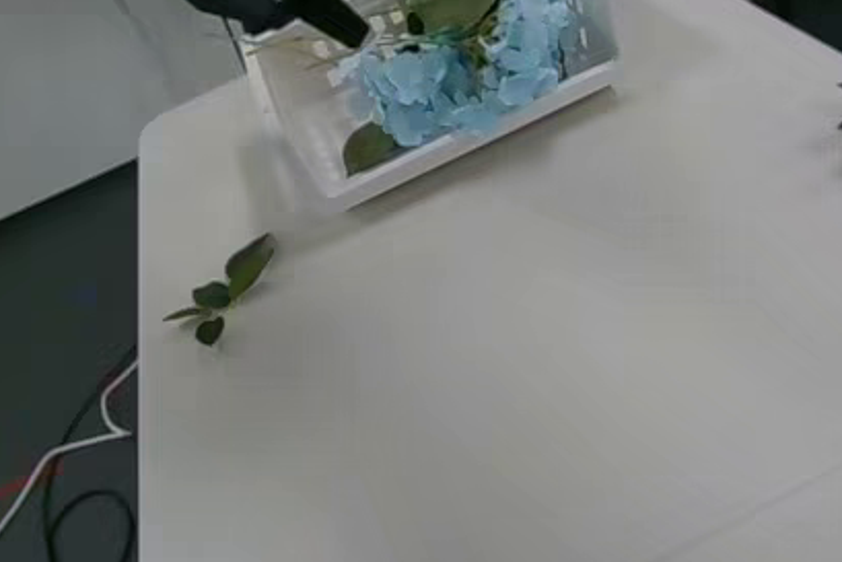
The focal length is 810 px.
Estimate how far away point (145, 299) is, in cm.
82.8
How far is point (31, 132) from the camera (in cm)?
256.6
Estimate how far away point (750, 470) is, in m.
0.49
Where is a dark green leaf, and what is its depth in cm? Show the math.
Position in the image: (371, 145)
Edge pixels: (345, 158), (391, 135)
Size in the image = √((391 − 345)² + (158 − 135)²) = 51 px
Actual size ≈ 5.6 cm
Distance = focal length × actual size / size in the image = 810 × 5.6 / 51 = 88.9 cm
